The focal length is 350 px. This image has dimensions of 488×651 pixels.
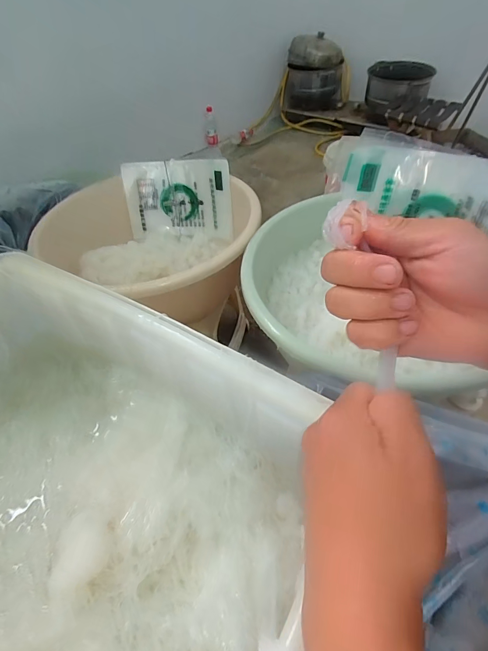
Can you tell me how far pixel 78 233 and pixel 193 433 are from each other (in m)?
0.808

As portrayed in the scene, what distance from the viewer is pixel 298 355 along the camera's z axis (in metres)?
0.488

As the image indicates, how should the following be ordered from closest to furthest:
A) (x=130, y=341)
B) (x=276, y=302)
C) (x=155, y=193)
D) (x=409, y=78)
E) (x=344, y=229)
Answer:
(x=344, y=229)
(x=130, y=341)
(x=276, y=302)
(x=155, y=193)
(x=409, y=78)

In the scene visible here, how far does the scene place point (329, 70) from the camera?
2.163 metres

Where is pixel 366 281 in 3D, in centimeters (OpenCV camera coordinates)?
(6.5, -2.3, 18.3)

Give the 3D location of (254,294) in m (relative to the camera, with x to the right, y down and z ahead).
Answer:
(0.016, -0.049, 0.539)

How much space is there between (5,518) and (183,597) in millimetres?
264

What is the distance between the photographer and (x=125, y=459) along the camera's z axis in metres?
0.519

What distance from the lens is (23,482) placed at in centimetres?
49.9

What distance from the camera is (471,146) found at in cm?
196.0

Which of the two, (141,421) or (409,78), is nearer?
(141,421)

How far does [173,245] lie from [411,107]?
1.584 meters

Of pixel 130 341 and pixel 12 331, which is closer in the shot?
pixel 130 341

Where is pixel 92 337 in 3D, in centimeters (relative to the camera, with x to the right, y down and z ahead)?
(-26.3, 2.0, 60.2)

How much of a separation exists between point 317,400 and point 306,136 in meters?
2.406

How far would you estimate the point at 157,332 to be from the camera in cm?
48.8

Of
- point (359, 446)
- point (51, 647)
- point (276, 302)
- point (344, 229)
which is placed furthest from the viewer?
point (276, 302)

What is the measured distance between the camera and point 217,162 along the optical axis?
84.5 cm

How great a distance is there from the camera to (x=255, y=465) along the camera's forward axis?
503 millimetres

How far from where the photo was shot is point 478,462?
0.344 m

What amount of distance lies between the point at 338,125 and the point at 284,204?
89.5cm

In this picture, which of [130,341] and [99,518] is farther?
[130,341]

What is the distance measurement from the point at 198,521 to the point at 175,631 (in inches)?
4.43
